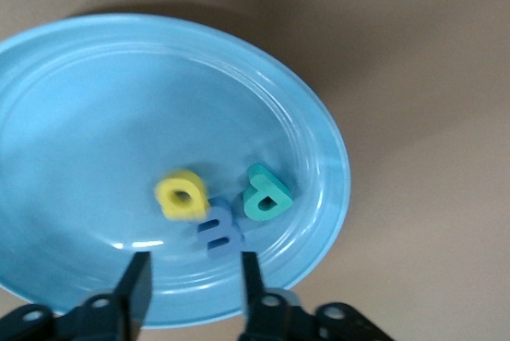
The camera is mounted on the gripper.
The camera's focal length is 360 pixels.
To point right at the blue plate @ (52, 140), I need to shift 7 cm left and 6 cm up.
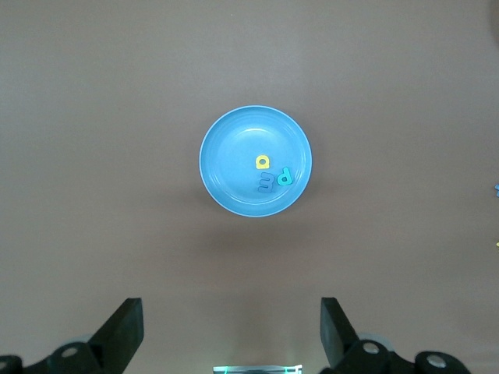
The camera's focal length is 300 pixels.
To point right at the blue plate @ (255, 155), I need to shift 2 cm right and 9 cm up.
